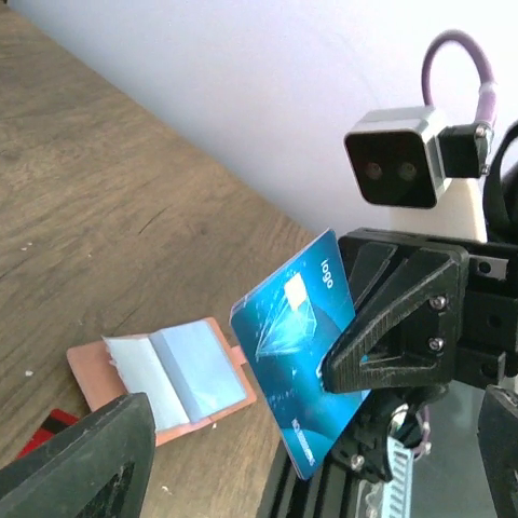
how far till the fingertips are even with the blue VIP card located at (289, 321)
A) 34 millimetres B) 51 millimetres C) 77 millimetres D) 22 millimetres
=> B
